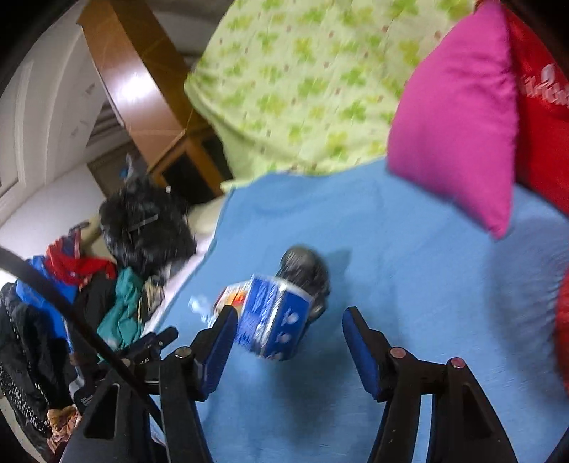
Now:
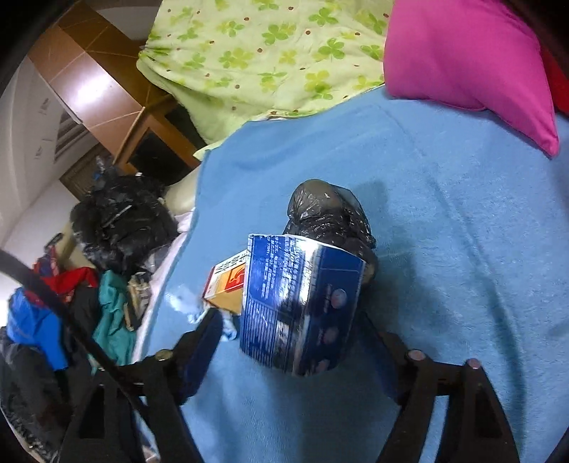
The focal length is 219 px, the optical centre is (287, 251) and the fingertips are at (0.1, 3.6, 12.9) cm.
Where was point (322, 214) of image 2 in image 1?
[299, 269]
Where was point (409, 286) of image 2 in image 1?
[340, 323]
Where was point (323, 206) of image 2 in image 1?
[301, 265]
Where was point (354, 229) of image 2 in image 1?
[316, 280]
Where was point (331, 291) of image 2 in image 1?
[290, 313]
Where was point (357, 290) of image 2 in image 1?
[304, 316]
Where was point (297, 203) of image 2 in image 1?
[286, 259]
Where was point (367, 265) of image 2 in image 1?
[318, 303]
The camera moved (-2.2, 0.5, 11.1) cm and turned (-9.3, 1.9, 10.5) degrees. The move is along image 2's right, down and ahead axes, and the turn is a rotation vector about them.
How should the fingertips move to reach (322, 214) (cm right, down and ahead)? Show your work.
Match in image 1: (299, 269)
Lens distortion: small
Without the rotation = (299, 269) rotated by (9.3, -1.9, -10.5) degrees = (292, 232)
Shift in x = 292 - 322 = -30 px
Pixels from centre = 292 - 287 = 5 px
Depth = (focal length × move right - pixels from centre × move ahead) / shift = (219 × (-2.2) - 5 × 11.1) / (-30) = (-481.8 - 55.5) / (-30) = -537.3 / (-30) = 17.9 cm
Right of the camera = (x - centre x) × depth / focal length = (322 - 287) × 17.9 / 219 = 2.9 cm
Down from the camera = (y - centre y) × depth / focal length = (214 - 251) × 17.9 / 219 = -3.0 cm
Offset = (right, down, depth) - fingertips = (2.9, -3.0, 17.9) - (0.1, 3.6, 12.9) = (2.8, -6.6, 5.0) cm
Would closing now pinch that exact spot? no
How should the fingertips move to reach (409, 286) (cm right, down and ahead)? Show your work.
Match in image 1: (340, 323)
Lens distortion: too large to triangulate
Depth ≈ 13.7 cm
Right of the camera ≈ 8.6 cm
Down from the camera ≈ 2.5 cm
Offset = (right, down, depth) - fingertips = (8.6, 2.5, 13.7) - (0.1, 3.6, 12.9) = (8.5, -1.1, 0.8) cm
Would closing now pinch that exact spot? no
